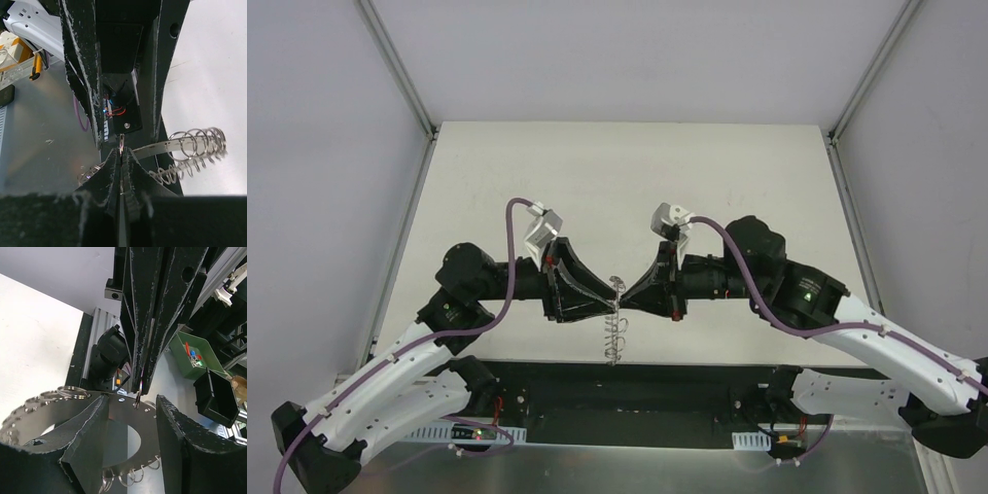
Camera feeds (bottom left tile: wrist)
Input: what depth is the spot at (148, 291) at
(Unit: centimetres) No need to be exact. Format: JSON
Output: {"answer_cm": 14}
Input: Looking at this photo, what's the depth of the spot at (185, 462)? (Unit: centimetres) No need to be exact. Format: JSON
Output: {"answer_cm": 6}
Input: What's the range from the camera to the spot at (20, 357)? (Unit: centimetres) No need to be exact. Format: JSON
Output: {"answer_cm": 50}
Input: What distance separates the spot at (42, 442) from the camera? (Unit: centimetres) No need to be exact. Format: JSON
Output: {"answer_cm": 7}
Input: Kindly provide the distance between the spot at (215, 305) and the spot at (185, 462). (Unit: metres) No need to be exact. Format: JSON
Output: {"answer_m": 2.14}
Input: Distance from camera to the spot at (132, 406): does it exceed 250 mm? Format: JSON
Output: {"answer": false}
